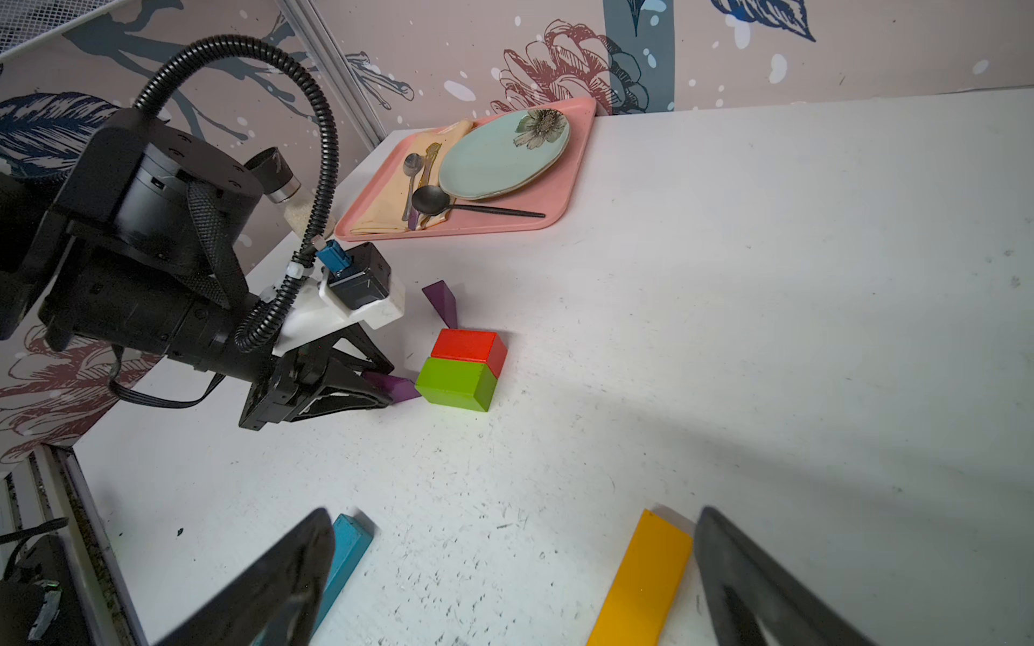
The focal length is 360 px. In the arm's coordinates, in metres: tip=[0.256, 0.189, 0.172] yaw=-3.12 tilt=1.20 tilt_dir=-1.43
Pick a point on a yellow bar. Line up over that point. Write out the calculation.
Yellow bar: pixel (633, 615)
Where the gripper would land: (598, 599)
Gap right in the picture: about 0.020 m
Gap up in the picture: about -0.008 m
Picture right, in the arm's axes = (cos(yaw), sin(yaw)) = (cos(-3.12), sin(-3.12)) = (-1.000, -0.022)
Picture up, in the arm's axes = (-sin(yaw), cos(yaw)) = (0.022, -1.000)
Move = gap right * picture right + gap up * picture up = 0.020 * (-1.000, -0.022) + (-0.008) * (0.022, -1.000) = (-0.020, 0.008) m
Goal = tip + move = (0.256, 0.189) + (-0.020, 0.008) = (0.236, 0.197) m
Length of the move = sqrt((-0.020)^2 + 0.008^2) = 0.022 m
Lined up before the move (within 0.02 m)? 0.022 >= 0.02, so no
